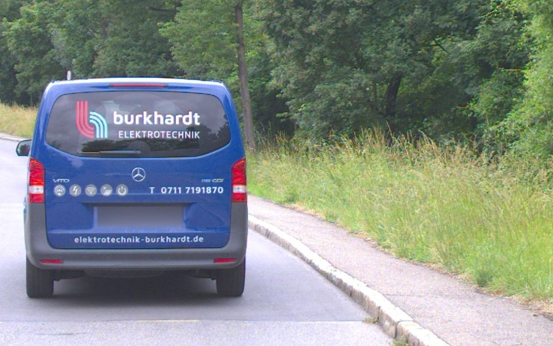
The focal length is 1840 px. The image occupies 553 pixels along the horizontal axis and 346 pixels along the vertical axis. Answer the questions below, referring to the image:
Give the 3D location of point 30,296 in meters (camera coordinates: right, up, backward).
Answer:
(-2.06, -1.03, -15.41)

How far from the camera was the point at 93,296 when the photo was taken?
609 inches

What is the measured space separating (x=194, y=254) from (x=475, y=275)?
3.96m

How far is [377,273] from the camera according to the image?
17.1m

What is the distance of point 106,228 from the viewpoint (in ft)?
47.4

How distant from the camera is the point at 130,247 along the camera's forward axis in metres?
14.5

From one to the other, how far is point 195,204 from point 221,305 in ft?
3.10

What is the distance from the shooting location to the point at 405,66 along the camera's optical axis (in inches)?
1589

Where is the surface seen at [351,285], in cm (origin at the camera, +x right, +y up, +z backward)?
(68, -101, -1670)

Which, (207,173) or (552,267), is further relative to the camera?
(552,267)

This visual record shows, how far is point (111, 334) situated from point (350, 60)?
32.7m

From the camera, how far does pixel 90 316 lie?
1432 centimetres

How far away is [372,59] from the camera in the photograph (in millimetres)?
42683

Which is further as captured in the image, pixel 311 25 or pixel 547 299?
pixel 311 25

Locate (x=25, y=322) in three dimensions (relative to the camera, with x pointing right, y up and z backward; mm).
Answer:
(-1893, -1112, -13882)

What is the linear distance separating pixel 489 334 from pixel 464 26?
1196 inches

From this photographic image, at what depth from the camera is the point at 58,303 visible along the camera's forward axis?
49.6ft

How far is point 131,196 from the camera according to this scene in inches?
568

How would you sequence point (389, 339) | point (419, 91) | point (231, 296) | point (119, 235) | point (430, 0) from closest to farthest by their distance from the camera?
point (389, 339)
point (119, 235)
point (231, 296)
point (430, 0)
point (419, 91)

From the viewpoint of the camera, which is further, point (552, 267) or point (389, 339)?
point (552, 267)

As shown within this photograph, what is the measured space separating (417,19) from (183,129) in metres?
26.6

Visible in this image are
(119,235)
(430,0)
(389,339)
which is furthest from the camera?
(430,0)

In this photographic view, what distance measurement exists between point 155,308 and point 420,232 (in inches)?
255
